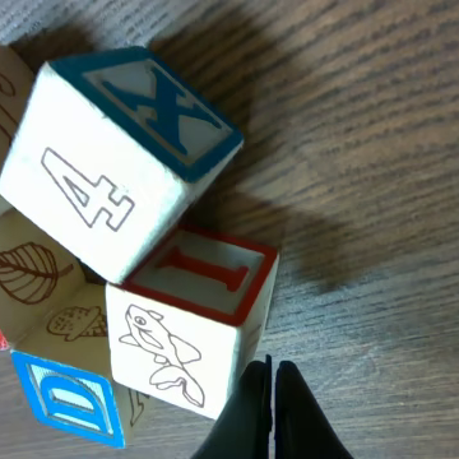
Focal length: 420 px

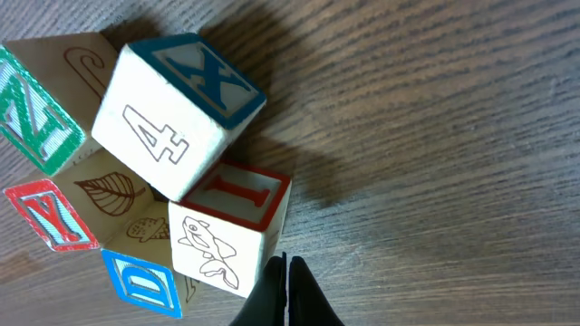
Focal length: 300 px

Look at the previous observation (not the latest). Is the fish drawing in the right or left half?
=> Left
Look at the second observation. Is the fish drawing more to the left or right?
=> Left
